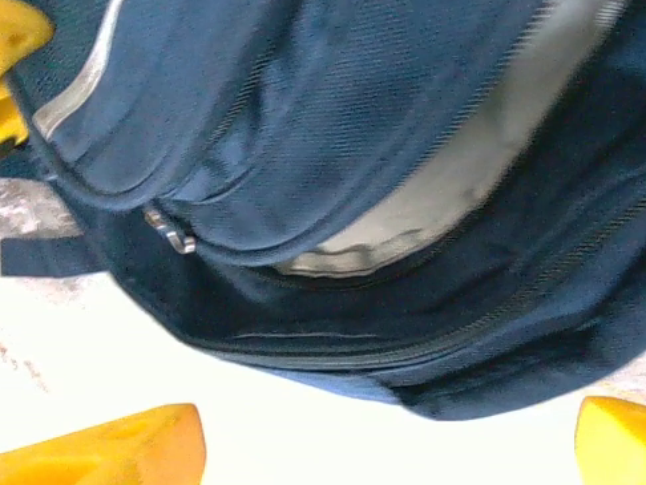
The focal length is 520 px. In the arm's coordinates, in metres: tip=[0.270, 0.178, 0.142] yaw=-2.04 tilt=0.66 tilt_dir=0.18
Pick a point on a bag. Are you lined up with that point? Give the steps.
Bag: at (493, 133)
Where the gripper would land if it went straight down: (479, 366)
Offset right in the picture ≈ 0.004 m
Offset up in the picture ≈ 0.070 m
Picture right, in the arm's axes = (cos(yaw), sin(yaw)) = (cos(-2.04), sin(-2.04)) = (-0.452, -0.892)
Picture up, in the arm's axes = (-sin(yaw), cos(yaw)) = (0.892, -0.452)
Move = offset right × picture right + offset up × picture up = 0.004 × (-0.452, -0.892) + 0.070 × (0.892, -0.452) = (0.061, -0.035) m
New position = tip + move = (0.270, 0.178) + (0.061, -0.035) = (0.331, 0.143) m
Length of the move = √(0.061² + (-0.035)²) = 0.070 m
Lined up (within 0.02 m)? 0.070 ≥ 0.02, so no
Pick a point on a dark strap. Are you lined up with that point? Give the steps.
Dark strap: at (24, 257)
Where the gripper would land if it went straight down: (479, 366)
Offset right in the picture ≈ -0.306 m
Offset up in the picture ≈ 0.039 m
Picture right, in the arm's axes = (cos(yaw), sin(yaw)) = (cos(-2.04), sin(-2.04)) = (-0.452, -0.892)
Picture up, in the arm's axes = (-sin(yaw), cos(yaw)) = (0.892, -0.452)
Move = offset right × picture right + offset up × picture up = -0.306 × (-0.452, -0.892) + 0.039 × (0.892, -0.452) = (0.173, 0.255) m
New position = tip + move = (0.270, 0.178) + (0.173, 0.255) = (0.443, 0.433) m
Length of the move = √(0.173² + 0.255²) = 0.308 m
Lined up (within 0.02 m)? 0.308 ≥ 0.02, so no
